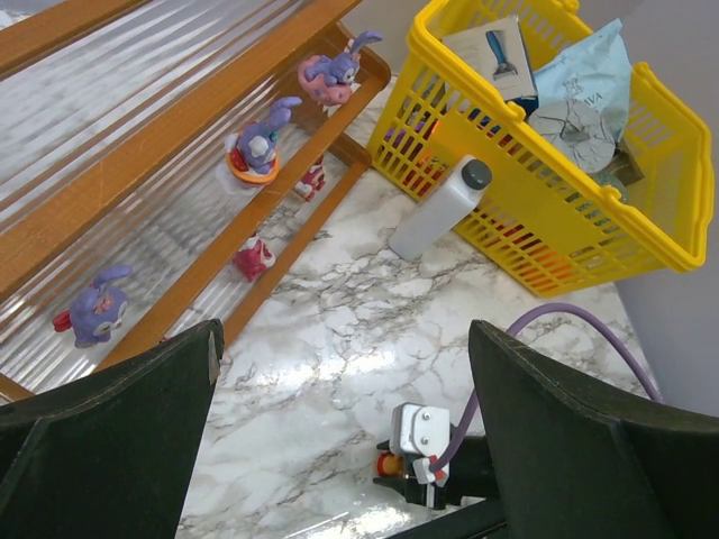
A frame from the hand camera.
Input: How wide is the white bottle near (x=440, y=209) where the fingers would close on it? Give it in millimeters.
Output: Approx. 48mm.
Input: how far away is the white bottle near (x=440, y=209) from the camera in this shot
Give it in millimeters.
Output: Approx. 536mm.
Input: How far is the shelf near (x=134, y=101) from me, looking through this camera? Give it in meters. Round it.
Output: Approx. 0.26m.
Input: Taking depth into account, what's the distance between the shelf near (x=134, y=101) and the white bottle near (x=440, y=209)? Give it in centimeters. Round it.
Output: Approx. 36cm.
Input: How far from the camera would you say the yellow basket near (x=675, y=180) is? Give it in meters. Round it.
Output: Approx. 0.65m.
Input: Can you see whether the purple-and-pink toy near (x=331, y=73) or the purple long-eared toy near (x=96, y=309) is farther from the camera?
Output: The purple-and-pink toy.
